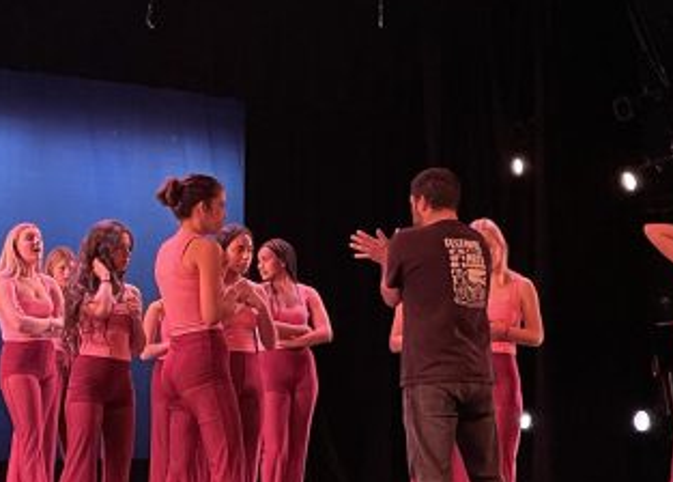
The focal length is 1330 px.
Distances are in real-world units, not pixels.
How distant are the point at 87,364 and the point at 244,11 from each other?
512 centimetres

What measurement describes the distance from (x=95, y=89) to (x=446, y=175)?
5508 millimetres

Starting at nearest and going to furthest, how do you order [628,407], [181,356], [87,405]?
[181,356] < [87,405] < [628,407]

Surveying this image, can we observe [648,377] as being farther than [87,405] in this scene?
Yes

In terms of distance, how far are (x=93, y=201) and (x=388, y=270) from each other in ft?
17.5

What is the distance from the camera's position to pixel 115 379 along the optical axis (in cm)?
576

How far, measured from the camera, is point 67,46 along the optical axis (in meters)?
9.62

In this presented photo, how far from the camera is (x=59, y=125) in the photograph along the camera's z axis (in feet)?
32.5

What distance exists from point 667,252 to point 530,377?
15.4ft

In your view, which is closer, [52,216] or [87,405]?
[87,405]

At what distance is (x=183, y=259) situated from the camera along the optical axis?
15.7 ft

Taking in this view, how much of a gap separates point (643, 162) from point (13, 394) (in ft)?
16.9

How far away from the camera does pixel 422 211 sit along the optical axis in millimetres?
5125

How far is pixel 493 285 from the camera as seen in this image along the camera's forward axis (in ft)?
21.5

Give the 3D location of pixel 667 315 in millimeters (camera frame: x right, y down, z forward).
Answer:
(2470, 557, 10128)

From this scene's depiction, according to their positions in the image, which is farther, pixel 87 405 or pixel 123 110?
pixel 123 110

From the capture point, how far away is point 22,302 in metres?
7.27

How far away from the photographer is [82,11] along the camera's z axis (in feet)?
31.6

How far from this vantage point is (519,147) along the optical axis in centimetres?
1072

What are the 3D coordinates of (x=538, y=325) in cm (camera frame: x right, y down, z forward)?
(96, 41, 641)

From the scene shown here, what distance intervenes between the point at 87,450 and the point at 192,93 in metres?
5.19

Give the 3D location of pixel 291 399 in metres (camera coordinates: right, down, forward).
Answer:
(-0.25, 0.88, 7.42)

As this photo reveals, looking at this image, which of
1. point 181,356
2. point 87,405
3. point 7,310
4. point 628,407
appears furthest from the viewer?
point 628,407
